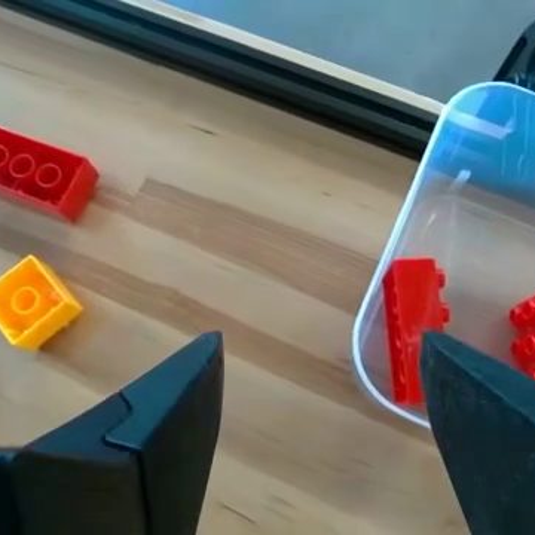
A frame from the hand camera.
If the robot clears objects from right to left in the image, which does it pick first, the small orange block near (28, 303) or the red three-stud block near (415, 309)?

the red three-stud block

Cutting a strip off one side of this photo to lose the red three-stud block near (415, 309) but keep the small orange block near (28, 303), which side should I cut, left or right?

right

